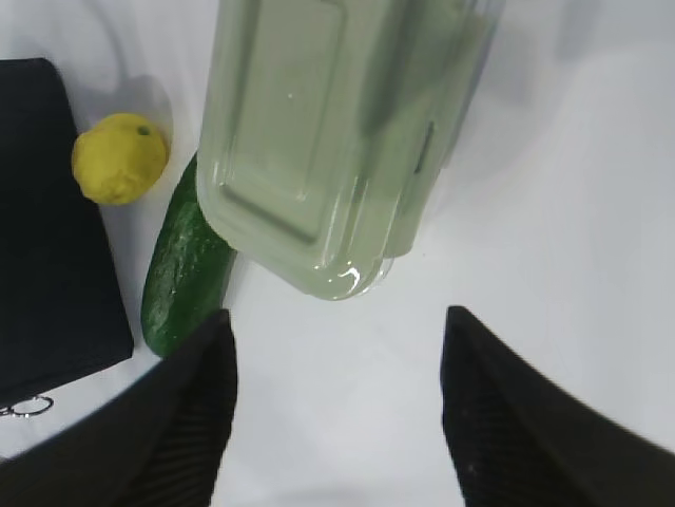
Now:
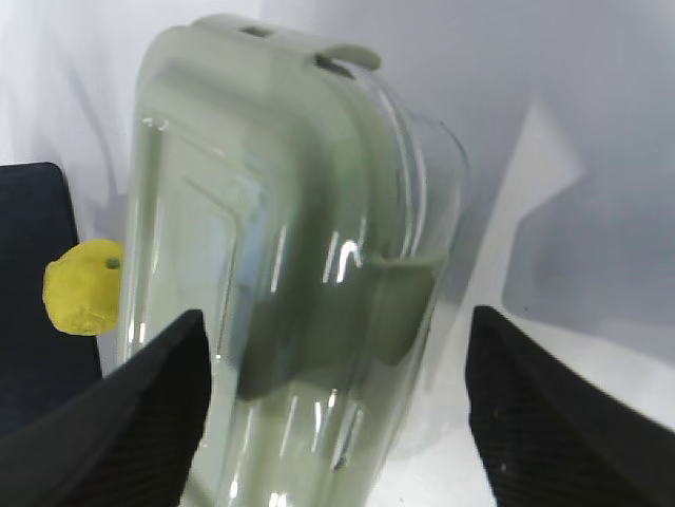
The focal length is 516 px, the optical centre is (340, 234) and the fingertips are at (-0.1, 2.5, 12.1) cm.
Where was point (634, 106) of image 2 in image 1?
out of view
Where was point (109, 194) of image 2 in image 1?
[118, 80]
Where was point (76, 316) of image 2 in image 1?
[112, 179]
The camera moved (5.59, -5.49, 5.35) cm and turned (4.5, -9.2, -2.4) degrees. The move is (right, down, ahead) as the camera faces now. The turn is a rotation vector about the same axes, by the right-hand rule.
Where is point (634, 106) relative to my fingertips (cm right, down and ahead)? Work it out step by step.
In image 1: out of view, so can't triangulate
Depth by eye: about 11.0 cm
Right of the camera = (x - centre x) * depth / focal length = (634 - 340) * 11.0 / 516 = 6.3 cm
Down from the camera = (y - centre y) * depth / focal length = (106 - 234) * 11.0 / 516 = -2.7 cm
From the fingertips = (right, down, depth) - fingertips = (6.3, -2.7, 11.0) - (-0.1, 2.5, 12.1) = (6.4, -5.2, -1.1) cm
Between the fingers? no
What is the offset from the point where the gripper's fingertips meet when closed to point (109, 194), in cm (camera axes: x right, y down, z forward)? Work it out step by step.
In image 1: (118, 80)
Lens distortion: small
Corrected for the turn = (118, 80) rotated by (-4.5, 9.2, 2.4) degrees = (219, 123)
Parallax in x = 219 - 109 = 110 px
Pixels from centre = 219 - 340 = -121 px
Depth = (focal length * move right - pixels from centre * move ahead) / parallax = (516 * 5.59 - (-121) * 5.35) / 110 = (2884.44 - (-647.35)) / 110 = 3531.79 / 110 = 32.1 cm
Right of the camera: about -14.2 cm
Down from the camera: about -2.4 cm
From the fingertips = (right, down, depth) - fingertips = (-14.2, -2.4, 32.1) - (-0.1, 2.5, 12.1) = (-14.1, -4.9, 20.0) cm
Between the fingers? no
